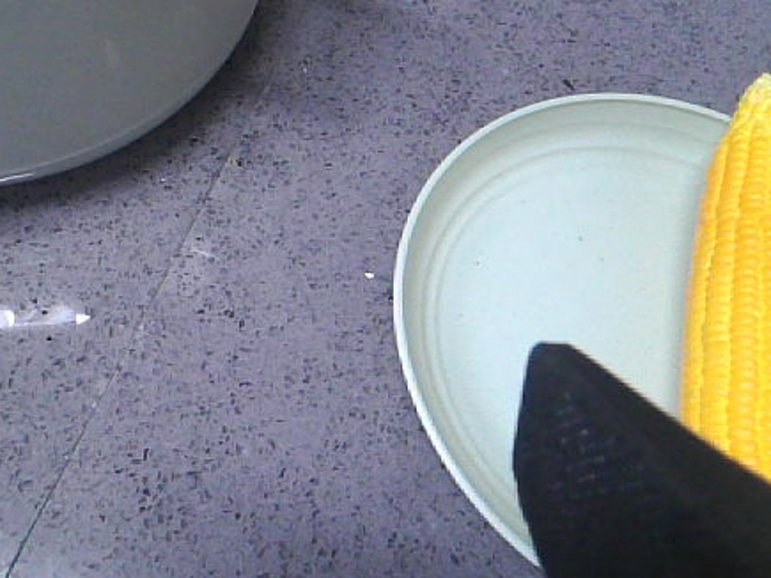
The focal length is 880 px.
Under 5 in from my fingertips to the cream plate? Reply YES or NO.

NO

